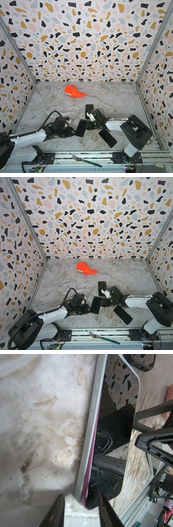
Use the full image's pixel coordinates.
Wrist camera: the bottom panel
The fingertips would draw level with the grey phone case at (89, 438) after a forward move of 27 millimeters.
